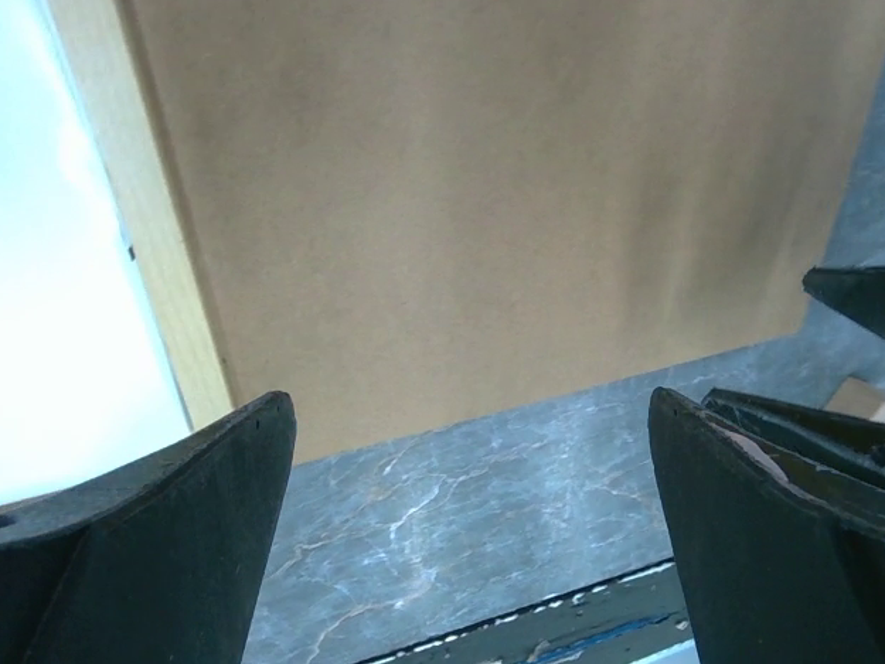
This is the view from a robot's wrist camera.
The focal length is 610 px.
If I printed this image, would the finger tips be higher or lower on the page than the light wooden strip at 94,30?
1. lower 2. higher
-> 1
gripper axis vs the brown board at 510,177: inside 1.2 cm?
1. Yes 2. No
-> 2
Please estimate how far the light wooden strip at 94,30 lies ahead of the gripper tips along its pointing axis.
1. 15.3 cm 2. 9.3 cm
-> 2
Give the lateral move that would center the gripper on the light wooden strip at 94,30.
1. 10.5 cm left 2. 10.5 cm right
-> 1
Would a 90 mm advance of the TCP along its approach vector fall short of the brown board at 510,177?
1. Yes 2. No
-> 1
